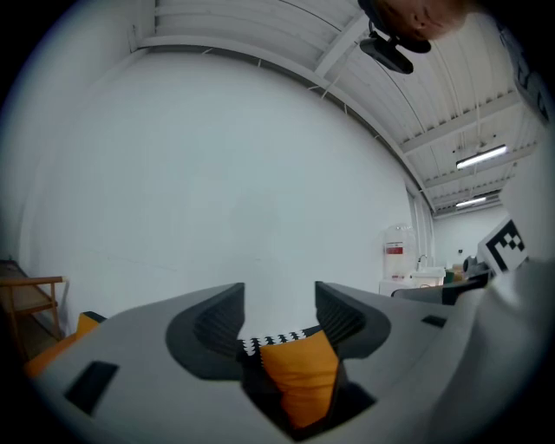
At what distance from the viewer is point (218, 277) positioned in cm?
46.4

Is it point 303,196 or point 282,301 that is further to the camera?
point 303,196

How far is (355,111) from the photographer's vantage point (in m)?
1.162

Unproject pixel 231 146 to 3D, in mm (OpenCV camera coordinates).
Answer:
(-240, -372, 588)

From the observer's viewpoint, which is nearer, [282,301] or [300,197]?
[282,301]

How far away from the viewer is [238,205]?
0.555 m

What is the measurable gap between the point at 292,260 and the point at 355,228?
56.3cm

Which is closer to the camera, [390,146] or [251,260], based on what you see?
[251,260]

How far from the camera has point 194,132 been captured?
51.4 centimetres

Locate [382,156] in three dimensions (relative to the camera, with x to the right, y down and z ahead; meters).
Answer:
(1.415, -0.880, 1.413)

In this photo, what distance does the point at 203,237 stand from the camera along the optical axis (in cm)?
47.1

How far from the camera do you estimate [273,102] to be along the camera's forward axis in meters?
0.776

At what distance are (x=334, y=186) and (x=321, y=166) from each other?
0.158m

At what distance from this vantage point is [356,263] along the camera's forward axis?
81.0cm

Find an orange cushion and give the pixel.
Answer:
(300, 376)

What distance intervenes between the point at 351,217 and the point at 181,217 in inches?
39.01

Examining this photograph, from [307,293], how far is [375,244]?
76.0 cm

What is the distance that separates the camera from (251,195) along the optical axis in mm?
591
